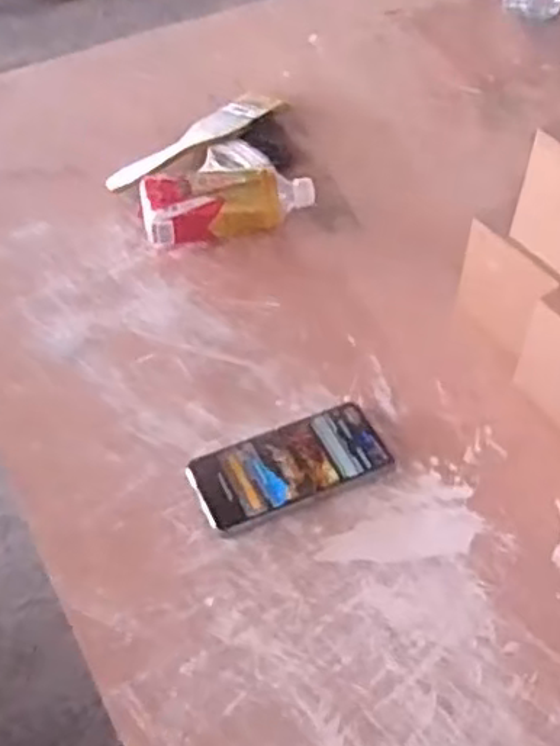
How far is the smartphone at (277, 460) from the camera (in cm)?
70.0
